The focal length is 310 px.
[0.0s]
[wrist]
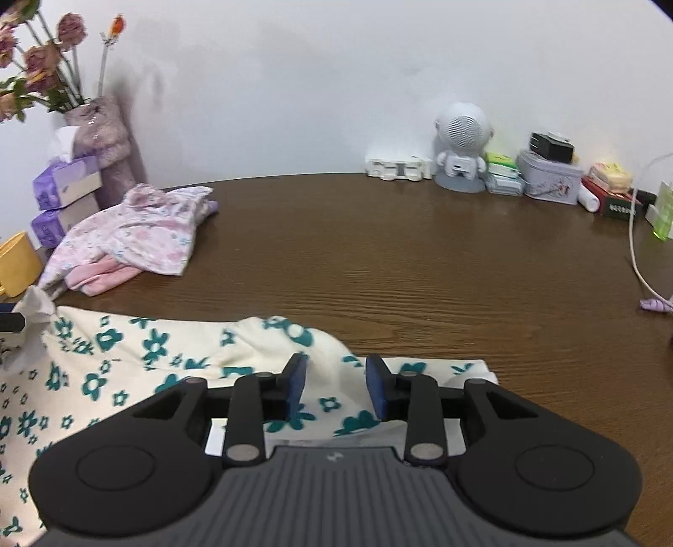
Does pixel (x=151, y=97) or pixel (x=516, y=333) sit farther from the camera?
Looks like pixel (x=151, y=97).
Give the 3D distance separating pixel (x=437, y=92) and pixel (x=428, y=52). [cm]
Close to 6.8 cm.
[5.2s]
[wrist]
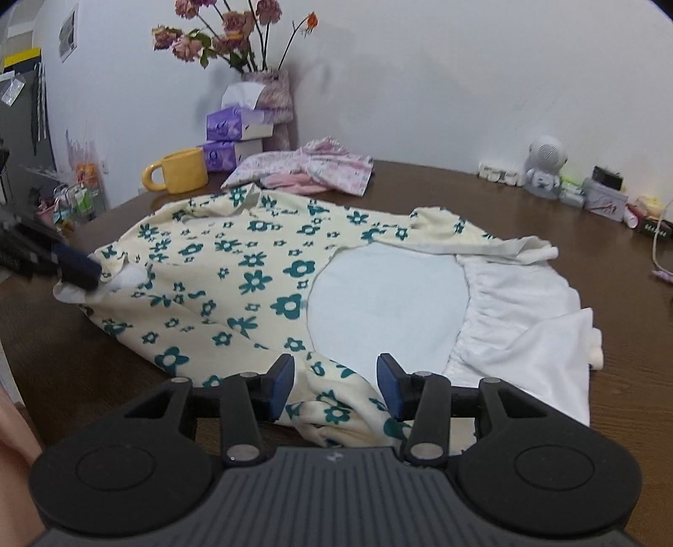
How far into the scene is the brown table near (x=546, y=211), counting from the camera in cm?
Looks like 47.2 cm.
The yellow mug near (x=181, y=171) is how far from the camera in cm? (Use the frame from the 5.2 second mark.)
It's about 54.7 cm away.
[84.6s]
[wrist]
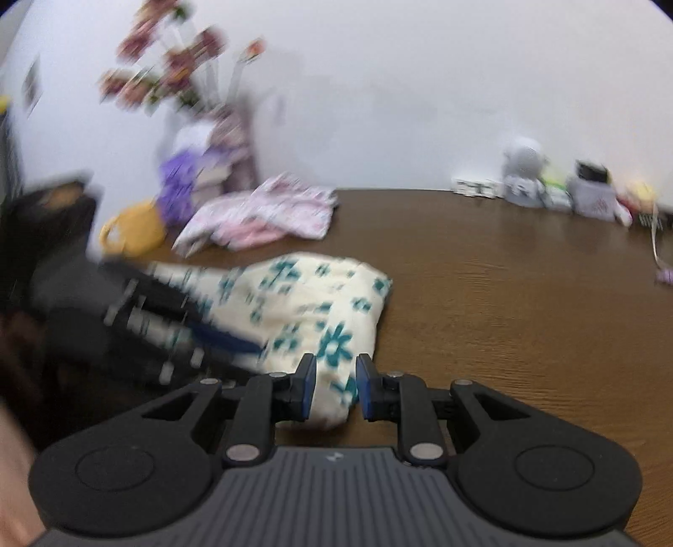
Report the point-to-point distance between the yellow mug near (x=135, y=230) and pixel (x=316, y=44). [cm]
They're about 55.4 cm apart.
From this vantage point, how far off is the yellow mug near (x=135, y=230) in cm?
Maybe 49.9 cm.
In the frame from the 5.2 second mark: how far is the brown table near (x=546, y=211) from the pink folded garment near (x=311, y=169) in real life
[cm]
Estimated: 43.1 cm.
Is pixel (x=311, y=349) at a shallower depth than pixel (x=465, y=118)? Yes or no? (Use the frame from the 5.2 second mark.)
Yes
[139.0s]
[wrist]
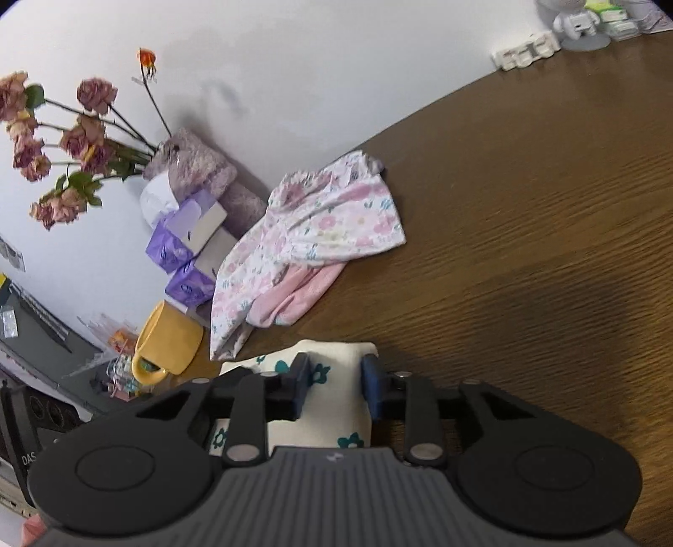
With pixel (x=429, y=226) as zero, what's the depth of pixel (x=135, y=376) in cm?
Estimated 16.9 cm.
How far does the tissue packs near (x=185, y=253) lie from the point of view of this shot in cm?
That's 43.4 cm.
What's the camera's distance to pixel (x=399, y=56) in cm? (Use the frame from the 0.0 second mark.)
Somewhere near 38.4 cm.
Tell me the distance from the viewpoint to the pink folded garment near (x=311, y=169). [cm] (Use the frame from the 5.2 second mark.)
Close to 49.8 cm.
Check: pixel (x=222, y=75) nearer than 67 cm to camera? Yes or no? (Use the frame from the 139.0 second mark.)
Yes
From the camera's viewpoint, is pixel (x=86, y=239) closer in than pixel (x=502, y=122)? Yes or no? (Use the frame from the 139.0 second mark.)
No
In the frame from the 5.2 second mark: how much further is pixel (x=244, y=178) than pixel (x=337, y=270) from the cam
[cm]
By about 19.1 cm.
